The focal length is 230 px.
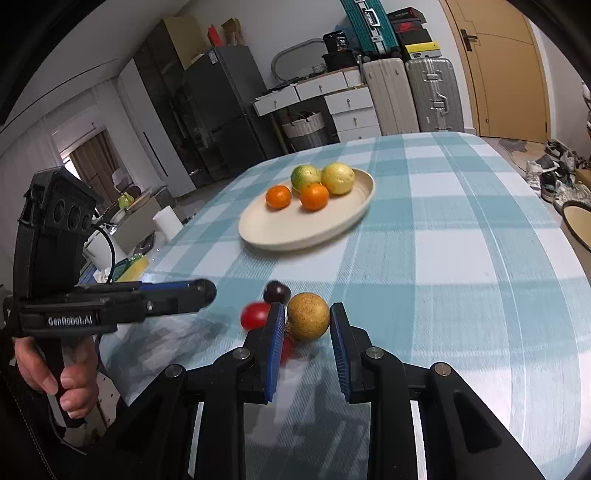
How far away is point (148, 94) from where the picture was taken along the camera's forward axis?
1837mm

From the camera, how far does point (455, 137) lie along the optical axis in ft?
1.320

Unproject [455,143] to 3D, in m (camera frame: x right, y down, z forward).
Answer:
(0.328, -0.247, 0.376)

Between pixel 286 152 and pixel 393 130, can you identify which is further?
pixel 286 152

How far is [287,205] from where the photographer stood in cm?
36.4

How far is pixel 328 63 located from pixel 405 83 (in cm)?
62.1

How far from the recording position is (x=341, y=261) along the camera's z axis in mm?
233

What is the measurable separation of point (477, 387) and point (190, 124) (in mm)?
3016

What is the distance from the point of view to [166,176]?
2864 mm

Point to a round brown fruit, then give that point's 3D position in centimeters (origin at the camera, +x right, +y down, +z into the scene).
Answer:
[308,321], at (0.1, 3.6, 11.9)

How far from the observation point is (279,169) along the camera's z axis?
0.564 meters

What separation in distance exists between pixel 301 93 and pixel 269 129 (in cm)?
53.1

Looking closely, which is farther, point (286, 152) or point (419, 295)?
point (286, 152)

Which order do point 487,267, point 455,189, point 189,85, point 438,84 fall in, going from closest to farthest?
1. point 487,267
2. point 455,189
3. point 438,84
4. point 189,85

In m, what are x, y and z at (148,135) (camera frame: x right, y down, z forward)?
(-2.287, -1.743, 2.346)

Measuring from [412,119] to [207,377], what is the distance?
2.011 metres

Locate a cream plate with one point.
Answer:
(281, 236)

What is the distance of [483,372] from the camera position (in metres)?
0.102

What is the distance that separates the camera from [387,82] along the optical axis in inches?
50.54

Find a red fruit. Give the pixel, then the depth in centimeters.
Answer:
(255, 316), 18.3 centimeters
